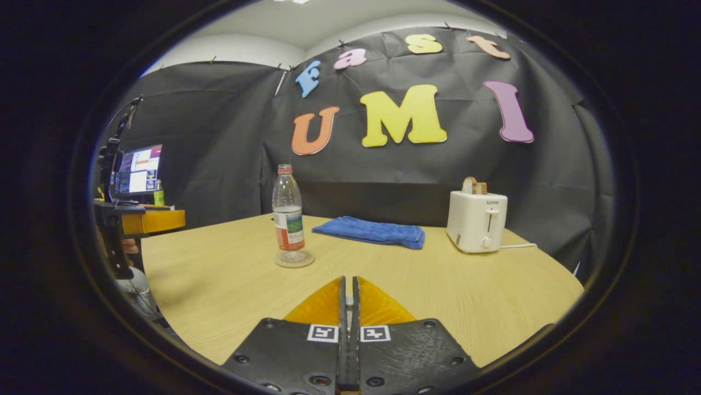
Q1. Can you tell how much farther the camera is from the spot at pixel x=252, y=101 than from the spot at pixel x=266, y=232? Use inches.
A1. Approximately 13.0 in.

Q2. Need the farther of the spot at pixel x=490, y=273 and the spot at pixel x=314, y=100 from the camera.
A2. The spot at pixel x=314, y=100.

Q3. Please tell me the depth of the spot at pixel x=429, y=276 as seen from the camera. Use inches.
A3. Approximately 10.9 in.

Q4. Measure the spot at pixel x=429, y=276 to the spot at pixel x=252, y=101, straight line. Use inches.
A4. Approximately 55.2 in.

Q5. Looking at this photo, what's the depth of the spot at pixel x=334, y=261? Use inches.
A5. Approximately 14.0 in.

Q6. What's the straight distance from the spot at pixel x=334, y=261 over to the spot at pixel x=269, y=206? Use inches.
A6. Approximately 32.0 in.

